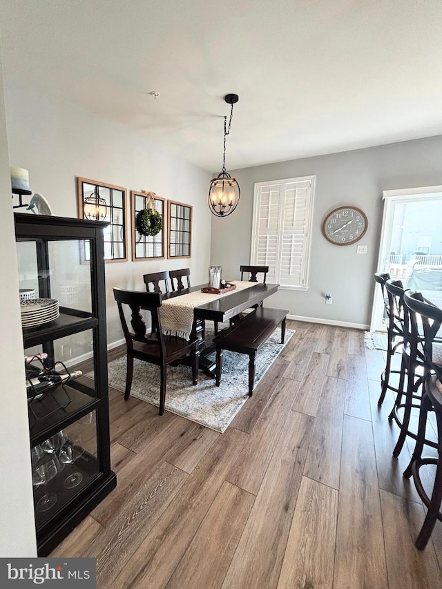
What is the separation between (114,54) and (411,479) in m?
3.54

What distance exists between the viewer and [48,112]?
8.14 feet

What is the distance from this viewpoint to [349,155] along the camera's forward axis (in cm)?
399

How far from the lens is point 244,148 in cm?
386

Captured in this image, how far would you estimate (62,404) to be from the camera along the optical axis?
1227mm

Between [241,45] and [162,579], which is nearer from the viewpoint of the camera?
[162,579]

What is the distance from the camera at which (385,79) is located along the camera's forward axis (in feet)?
7.39

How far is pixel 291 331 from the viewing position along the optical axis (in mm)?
4078

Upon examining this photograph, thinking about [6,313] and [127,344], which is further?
[127,344]

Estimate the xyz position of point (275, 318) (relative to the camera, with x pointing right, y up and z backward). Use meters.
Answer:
(0.68, -0.30, -3.22)

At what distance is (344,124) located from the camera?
3109 mm

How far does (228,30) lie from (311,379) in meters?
2.94

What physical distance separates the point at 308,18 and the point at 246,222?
3.35m

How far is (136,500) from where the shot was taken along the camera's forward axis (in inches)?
52.3

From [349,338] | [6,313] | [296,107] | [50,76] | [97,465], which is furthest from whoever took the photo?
[349,338]

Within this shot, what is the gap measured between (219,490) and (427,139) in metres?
4.75

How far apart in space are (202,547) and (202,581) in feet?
0.37

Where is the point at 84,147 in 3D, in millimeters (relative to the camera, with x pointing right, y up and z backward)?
(-1501, 1619, -2814)

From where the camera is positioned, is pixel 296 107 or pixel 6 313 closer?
pixel 6 313

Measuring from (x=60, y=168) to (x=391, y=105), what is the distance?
11.5 ft

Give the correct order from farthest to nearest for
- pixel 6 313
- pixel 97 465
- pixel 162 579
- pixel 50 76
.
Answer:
pixel 50 76 > pixel 97 465 > pixel 162 579 > pixel 6 313

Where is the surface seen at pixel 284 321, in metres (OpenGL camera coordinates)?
(0.87, -0.37, -3.50)

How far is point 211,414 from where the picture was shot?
2.02m
